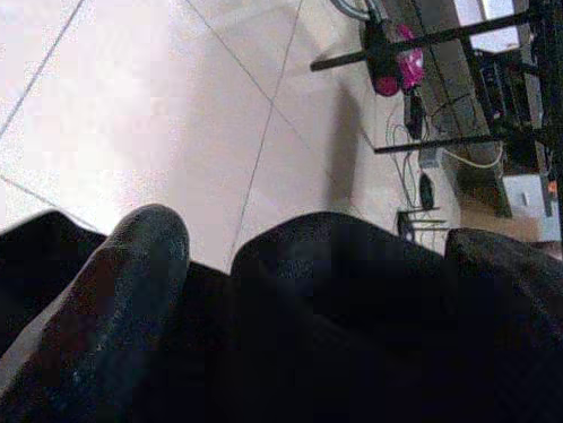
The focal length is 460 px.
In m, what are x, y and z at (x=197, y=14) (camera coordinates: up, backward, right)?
(0.429, -0.967, -0.183)

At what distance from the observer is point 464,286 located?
86 mm

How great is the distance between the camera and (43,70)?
0.68 metres

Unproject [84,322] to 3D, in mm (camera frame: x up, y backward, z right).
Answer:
(-15, -63, -27)

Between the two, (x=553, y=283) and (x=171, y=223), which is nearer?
(x=553, y=283)

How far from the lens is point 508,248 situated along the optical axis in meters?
0.09

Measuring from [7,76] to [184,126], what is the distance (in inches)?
14.07

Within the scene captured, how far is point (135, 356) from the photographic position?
67 millimetres

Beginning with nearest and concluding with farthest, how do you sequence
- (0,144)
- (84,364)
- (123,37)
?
1. (84,364)
2. (0,144)
3. (123,37)

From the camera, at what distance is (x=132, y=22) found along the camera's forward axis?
817mm

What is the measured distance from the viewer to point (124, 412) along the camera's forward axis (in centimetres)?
6.2

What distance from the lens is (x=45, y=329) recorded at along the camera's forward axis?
0.06 meters

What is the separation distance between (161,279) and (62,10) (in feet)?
2.54

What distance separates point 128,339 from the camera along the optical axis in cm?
6.6

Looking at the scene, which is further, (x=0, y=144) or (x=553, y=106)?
(x=553, y=106)

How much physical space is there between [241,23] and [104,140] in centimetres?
52.6

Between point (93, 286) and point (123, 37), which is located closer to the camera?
point (93, 286)

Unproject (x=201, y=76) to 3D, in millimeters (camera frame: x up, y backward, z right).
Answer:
(295, -979, -173)

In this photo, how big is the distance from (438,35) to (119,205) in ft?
3.04

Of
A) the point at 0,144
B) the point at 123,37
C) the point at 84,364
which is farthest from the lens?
the point at 123,37

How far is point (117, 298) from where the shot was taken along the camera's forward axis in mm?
66

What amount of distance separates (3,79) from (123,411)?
2.314 ft

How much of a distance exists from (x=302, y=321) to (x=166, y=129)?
84.6 cm
